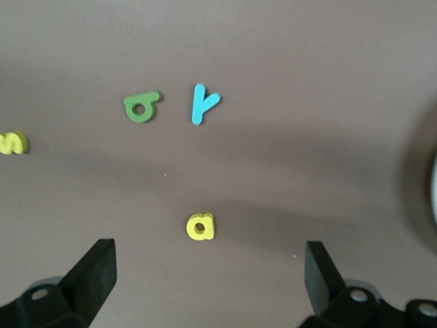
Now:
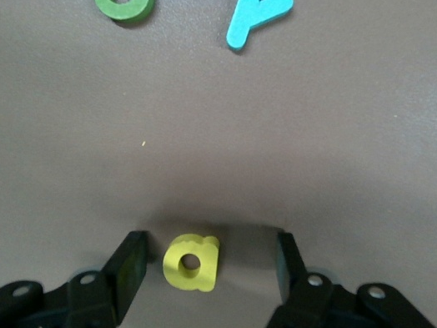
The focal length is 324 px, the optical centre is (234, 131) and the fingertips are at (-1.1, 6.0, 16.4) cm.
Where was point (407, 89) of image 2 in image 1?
[284, 118]
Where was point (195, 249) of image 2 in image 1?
[200, 220]
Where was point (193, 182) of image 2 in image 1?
[193, 188]
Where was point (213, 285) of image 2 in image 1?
[213, 235]
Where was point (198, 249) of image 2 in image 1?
[202, 220]
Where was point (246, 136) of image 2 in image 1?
[212, 162]
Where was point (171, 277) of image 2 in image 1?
[192, 235]
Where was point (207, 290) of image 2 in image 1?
[210, 239]
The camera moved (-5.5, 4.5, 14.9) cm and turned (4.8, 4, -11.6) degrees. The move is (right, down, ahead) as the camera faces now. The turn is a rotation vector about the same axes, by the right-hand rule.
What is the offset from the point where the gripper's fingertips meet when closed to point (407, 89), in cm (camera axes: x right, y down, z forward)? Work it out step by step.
Match in image 1: (284, 118)
Lens distortion: small
Corrected for the turn = (284, 118) rotated by (-4.8, -4, 11.6) degrees = (260, 153)
Parallax in x = 260 − 407 = -147 px
Pixels from centre = 260 − 234 = 26 px
Depth = (focal length × move right − pixels from centre × move ahead) ÷ parallax = (324 × (-5.5) − 26 × 14.9) ÷ (-147) = (-1782 − 387.4) ÷ (-147) = -2169.4 ÷ (-147) = 14.8 cm
Right of the camera = (x − centre x) × depth ÷ focal length = (407 − 234) × 14.8 ÷ 324 = 7.9 cm
Down from the camera = (y − centre y) × depth ÷ focal length = (89 − 131) × 14.8 ÷ 324 = -1.9 cm
Offset = (right, down, depth) − fingertips = (7.9, -1.9, 14.8) − (-1.1, 6.0, 16.4) = (9.0, -7.9, -1.6) cm
Between the fingers? no
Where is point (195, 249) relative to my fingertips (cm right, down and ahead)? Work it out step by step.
Match in image 1: (200, 220)
Lens distortion: small
Corrected for the turn = (200, 220) rotated by (-4.8, -4, 11.6) degrees = (155, 240)
Parallax in x = 155 − 195 = -40 px
Pixels from centre = 155 − 234 = -79 px
Depth = (focal length × move right − pixels from centre × move ahead) ÷ parallax = (324 × (-5.5) − (-79) × 14.9) ÷ (-40) = (-1782 − (-1177.1)) ÷ (-40) = -604.9 ÷ (-40) = 15.1 cm
Right of the camera = (x − centre x) × depth ÷ focal length = (195 − 234) × 15.1 ÷ 324 = -1.8 cm
Down from the camera = (y − centre y) × depth ÷ focal length = (249 − 131) × 15.1 ÷ 324 = 5.5 cm
Offset = (right, down, depth) − fingertips = (-1.8, 5.5, 15.1) − (-1.1, 6.0, 16.4) = (-0.7, -0.5, -1.3) cm
Between the fingers? yes
